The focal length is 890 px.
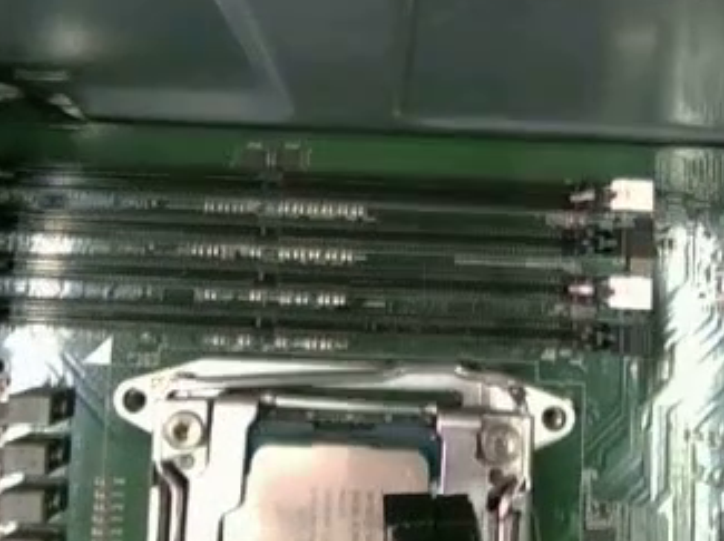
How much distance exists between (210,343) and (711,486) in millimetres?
117

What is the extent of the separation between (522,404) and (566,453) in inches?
0.66

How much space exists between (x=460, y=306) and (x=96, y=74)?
0.092 m

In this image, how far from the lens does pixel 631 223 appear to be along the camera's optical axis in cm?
18.9

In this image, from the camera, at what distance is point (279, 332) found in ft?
0.660

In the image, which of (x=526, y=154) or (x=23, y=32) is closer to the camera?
(x=23, y=32)

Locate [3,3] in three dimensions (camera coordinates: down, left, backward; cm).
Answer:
(-3.9, 5.3, -12.7)

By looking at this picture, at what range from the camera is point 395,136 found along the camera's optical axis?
0.644 feet

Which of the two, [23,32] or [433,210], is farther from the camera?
[433,210]

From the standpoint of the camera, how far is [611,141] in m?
0.193

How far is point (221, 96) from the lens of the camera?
0.571 feet

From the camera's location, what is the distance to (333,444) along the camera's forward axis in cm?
19.5

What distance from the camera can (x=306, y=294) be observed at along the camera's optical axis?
20.1cm

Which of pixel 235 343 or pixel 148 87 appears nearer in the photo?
pixel 148 87

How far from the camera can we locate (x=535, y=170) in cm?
20.0

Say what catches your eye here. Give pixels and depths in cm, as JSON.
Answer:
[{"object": "cpu", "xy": [304, 515], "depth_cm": 19.5}]

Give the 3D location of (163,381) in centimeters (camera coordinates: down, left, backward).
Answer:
(2.5, 4.4, -20.2)

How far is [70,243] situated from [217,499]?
0.066 meters
